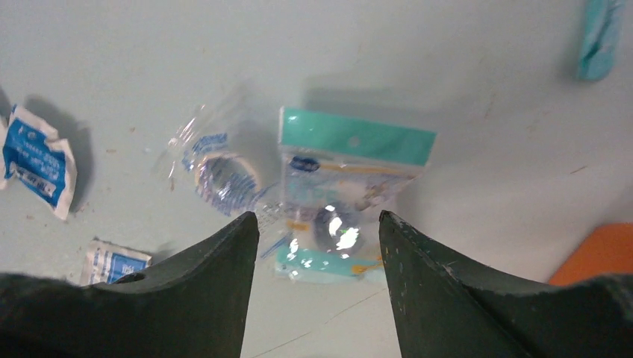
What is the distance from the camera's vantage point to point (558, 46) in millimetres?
173

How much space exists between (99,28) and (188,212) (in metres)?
0.106

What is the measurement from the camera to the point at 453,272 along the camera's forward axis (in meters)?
0.077

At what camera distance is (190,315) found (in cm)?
7.2

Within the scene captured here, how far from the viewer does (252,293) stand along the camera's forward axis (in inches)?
7.64

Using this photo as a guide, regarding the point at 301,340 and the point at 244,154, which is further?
the point at 301,340

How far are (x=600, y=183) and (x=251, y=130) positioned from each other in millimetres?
206

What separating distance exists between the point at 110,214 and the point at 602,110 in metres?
0.286

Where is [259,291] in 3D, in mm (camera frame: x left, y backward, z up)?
(36, -194, -67)

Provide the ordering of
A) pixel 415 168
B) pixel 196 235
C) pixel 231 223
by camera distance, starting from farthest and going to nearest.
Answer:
pixel 196 235, pixel 415 168, pixel 231 223

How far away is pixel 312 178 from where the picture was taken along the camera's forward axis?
17.7cm

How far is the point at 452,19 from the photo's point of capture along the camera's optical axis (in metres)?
0.168

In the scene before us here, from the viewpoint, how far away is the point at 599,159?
0.185 meters

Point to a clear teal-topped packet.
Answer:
(351, 194)

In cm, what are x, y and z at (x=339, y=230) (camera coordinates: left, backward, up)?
(-1.1, -18.1, -2.8)

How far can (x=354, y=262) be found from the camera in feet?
0.614

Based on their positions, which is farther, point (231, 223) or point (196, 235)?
point (196, 235)

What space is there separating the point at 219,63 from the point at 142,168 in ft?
0.237
